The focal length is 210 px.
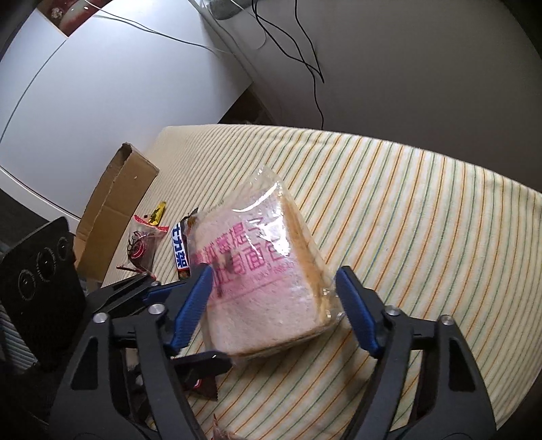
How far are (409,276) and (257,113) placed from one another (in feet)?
2.438

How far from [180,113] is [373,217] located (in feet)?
1.743

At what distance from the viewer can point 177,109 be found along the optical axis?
1.489ft

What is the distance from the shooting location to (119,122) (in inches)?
13.89

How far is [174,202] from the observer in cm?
24.6

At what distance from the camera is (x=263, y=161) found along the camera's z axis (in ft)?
0.643

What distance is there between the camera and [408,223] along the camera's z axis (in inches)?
4.32

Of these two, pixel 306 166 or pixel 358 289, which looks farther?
pixel 306 166

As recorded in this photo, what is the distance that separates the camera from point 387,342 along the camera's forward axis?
57 mm

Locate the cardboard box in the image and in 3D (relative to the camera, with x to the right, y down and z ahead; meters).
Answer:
[115, 210], at (-0.258, -0.007, 0.275)

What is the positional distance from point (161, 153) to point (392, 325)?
42.1cm

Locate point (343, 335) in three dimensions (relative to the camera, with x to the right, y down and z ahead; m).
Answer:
(0.042, 0.071, 0.102)

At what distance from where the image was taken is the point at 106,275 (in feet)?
0.930

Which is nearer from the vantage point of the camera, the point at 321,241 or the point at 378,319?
the point at 378,319

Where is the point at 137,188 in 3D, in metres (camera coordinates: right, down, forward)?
(-0.226, -0.044, 0.296)

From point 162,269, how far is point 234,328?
0.477 feet

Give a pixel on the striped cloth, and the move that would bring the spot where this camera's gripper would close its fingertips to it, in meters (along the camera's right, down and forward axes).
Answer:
[423,220], offset (0.093, -0.033, -0.025)

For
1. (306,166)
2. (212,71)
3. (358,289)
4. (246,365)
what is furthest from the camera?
(212,71)

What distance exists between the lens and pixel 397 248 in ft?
0.354
